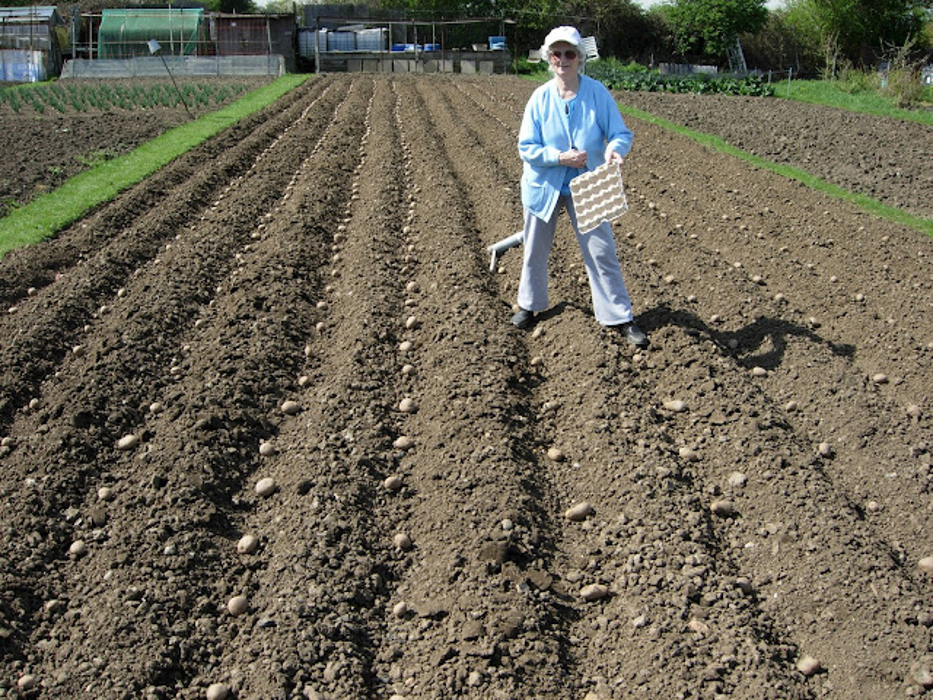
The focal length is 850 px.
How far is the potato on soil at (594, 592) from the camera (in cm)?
349.8
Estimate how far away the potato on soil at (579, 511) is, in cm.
399.7
